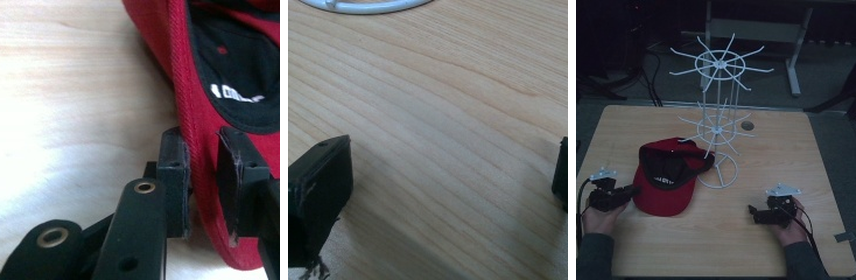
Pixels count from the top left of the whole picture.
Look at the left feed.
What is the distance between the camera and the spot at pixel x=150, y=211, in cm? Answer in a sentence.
In camera coordinates, the spot at pixel x=150, y=211 has a depth of 6.1 centimeters.
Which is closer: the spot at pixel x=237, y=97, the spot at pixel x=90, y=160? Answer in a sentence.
The spot at pixel x=237, y=97 and the spot at pixel x=90, y=160 differ in depth, and the closer of them is the spot at pixel x=90, y=160.
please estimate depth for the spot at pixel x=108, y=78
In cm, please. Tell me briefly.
The depth of the spot at pixel x=108, y=78 is 17.2 centimeters.
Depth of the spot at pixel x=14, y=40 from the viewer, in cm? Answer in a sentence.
By my estimate, the spot at pixel x=14, y=40 is 17.0 centimeters from the camera.
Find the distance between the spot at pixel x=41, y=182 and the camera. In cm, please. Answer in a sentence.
In this image, the depth of the spot at pixel x=41, y=182 is roughly 13.1 centimeters.
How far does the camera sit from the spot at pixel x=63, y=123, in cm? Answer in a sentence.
From the viewpoint of this photo, the spot at pixel x=63, y=123 is 15.0 centimeters away.
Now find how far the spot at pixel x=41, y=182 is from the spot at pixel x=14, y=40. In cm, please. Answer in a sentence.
The segment joining the spot at pixel x=14, y=40 and the spot at pixel x=41, y=182 has a length of 9.7 centimeters.
